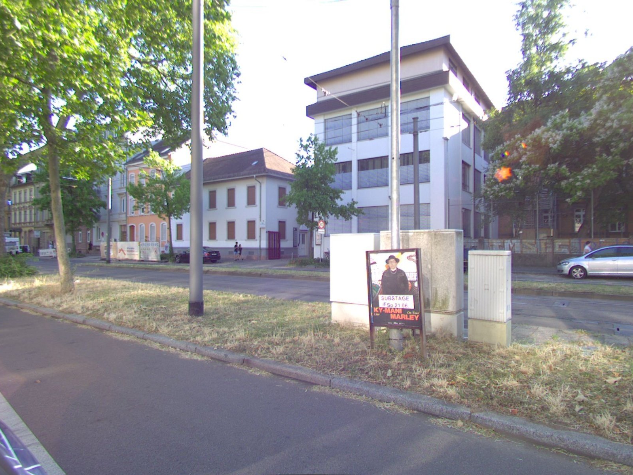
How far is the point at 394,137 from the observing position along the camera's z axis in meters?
4.70

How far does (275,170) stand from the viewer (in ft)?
128

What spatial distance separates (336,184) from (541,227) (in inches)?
760

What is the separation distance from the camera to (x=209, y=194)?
4144cm

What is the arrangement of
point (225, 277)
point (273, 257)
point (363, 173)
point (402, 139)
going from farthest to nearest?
point (273, 257) → point (363, 173) → point (225, 277) → point (402, 139)

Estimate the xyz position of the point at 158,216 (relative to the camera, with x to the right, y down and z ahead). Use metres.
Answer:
(-16.14, -2.11, 40.28)

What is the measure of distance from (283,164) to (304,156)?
1560 centimetres

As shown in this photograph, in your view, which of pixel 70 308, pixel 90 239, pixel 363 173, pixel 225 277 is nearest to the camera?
pixel 70 308

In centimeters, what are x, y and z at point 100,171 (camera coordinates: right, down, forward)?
(-616, -183, 1117)

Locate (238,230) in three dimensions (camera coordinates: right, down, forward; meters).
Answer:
(-7.66, -0.67, 38.87)

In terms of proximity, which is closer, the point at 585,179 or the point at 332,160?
the point at 585,179

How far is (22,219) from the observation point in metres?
71.3

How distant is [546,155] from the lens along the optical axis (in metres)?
25.0

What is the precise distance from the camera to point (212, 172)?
43781mm

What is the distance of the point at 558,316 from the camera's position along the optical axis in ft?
27.9

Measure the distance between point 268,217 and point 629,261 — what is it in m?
27.1

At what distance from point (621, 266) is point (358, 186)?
17983 millimetres

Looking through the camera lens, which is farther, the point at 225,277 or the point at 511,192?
the point at 511,192

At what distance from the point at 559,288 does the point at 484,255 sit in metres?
8.92

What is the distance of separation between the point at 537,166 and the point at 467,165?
454 inches

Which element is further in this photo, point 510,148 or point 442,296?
point 510,148

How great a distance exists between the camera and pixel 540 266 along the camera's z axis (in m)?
24.2

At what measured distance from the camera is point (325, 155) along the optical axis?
2781 cm
